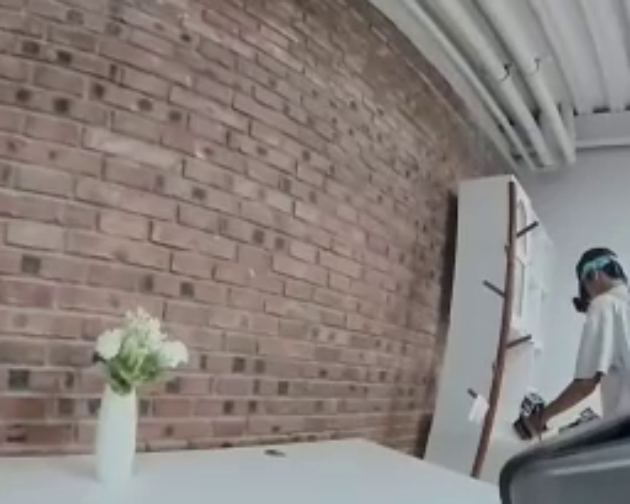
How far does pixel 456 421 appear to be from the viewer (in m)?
1.61

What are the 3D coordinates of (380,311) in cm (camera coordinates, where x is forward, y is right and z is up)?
(146.3, 25.1, -21.6)

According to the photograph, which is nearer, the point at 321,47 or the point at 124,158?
the point at 124,158

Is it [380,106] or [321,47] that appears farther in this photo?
[380,106]

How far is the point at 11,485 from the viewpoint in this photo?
0.38 m

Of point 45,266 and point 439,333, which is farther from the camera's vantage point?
point 439,333

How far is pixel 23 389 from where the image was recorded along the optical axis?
538 millimetres

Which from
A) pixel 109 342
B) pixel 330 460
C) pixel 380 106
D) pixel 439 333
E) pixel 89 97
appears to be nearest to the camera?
pixel 109 342

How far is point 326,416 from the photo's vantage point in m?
1.20

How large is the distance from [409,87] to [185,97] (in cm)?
122.3

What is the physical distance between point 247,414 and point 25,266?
68.3 centimetres

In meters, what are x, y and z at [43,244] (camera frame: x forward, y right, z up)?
(0.621, -0.520, 0.048)

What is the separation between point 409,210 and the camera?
1684 millimetres

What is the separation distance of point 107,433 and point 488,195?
1.85 meters

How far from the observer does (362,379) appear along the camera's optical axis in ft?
4.47

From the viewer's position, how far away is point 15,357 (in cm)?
54.0

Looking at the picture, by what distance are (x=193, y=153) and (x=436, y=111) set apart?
150.7 cm

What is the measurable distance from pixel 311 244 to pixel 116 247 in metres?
0.61

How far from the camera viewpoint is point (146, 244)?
79.0 centimetres

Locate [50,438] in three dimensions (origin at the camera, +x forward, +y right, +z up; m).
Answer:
(0.555, -0.529, -0.357)

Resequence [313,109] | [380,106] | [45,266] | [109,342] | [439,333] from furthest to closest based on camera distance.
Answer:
[439,333], [380,106], [313,109], [45,266], [109,342]

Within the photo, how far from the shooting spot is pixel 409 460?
1100 millimetres

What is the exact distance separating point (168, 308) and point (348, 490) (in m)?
0.60
